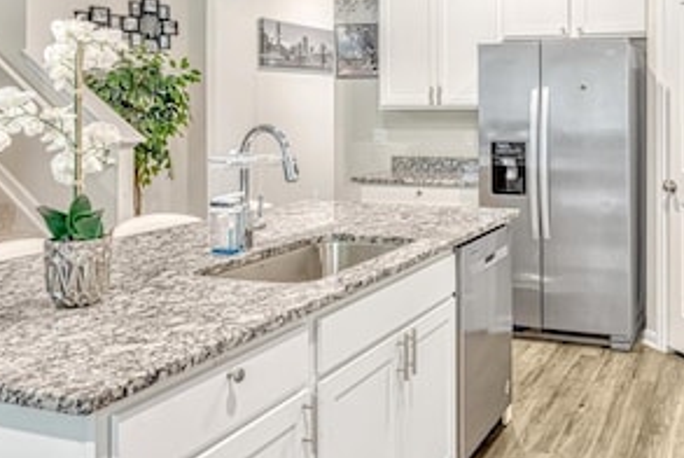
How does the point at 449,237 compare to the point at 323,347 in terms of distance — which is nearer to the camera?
the point at 323,347

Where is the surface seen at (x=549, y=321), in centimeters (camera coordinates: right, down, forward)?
(122, 54, 429)

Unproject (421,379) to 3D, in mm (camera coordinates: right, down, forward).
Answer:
(253, 459, 2329)

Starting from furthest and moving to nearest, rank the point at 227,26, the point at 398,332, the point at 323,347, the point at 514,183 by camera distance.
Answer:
the point at 227,26
the point at 514,183
the point at 398,332
the point at 323,347

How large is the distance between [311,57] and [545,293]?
3.83 metres

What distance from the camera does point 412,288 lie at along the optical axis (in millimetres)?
2248

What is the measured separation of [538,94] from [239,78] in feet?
9.70

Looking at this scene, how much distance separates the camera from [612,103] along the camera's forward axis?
3.96m

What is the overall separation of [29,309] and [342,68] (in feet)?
13.4

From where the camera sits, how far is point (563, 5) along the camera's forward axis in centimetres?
447

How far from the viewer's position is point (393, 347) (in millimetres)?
2133

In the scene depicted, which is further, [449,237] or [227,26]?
[227,26]

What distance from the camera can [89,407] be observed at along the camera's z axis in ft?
3.96

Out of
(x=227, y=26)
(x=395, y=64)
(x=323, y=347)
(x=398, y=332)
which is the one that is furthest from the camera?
(x=227, y=26)

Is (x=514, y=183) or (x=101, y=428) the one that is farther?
(x=514, y=183)

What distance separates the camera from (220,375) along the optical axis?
1.48 metres

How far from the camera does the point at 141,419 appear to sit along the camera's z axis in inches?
51.6

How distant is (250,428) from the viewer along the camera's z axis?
5.14 ft

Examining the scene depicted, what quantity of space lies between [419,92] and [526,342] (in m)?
1.82

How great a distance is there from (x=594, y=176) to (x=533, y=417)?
149 cm

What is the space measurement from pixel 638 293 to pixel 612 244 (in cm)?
38

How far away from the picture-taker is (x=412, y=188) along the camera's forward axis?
494cm

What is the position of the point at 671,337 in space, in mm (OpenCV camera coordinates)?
(1806, 603, 3925)
